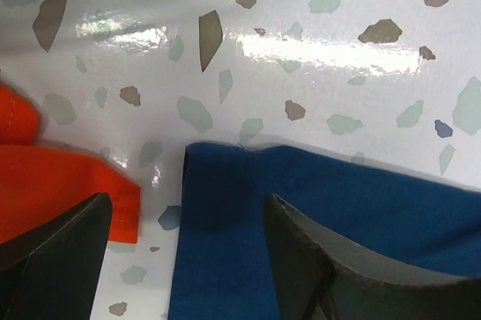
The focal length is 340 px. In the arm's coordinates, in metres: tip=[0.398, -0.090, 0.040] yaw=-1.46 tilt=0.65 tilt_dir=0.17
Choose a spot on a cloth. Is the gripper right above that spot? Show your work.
Cloth: pixel (423, 223)
Spot straight below the gripper: (190, 182)
Offset right in the image ≈ 0.119 m
Offset up in the image ≈ -0.019 m
Image right, in the arm's axes = (cos(yaw), sin(yaw)) = (cos(-1.46), sin(-1.46)) = (0.111, -0.994)
Image up, in the arm's axes = (-sin(yaw), cos(yaw)) = (0.994, 0.111)
Move = offset right × image right + offset up × image up = 0.119 × (0.111, -0.994) + (-0.019) × (0.994, 0.111) = (-0.006, -0.120) m
Target = tip + move = (0.398, -0.090) + (-0.006, -0.120) = (0.392, -0.210) m
Length of the move = √((-0.006)² + (-0.120)²) = 0.120 m
Lined up (within 0.02 m)? 0.120 ≥ 0.02, so no
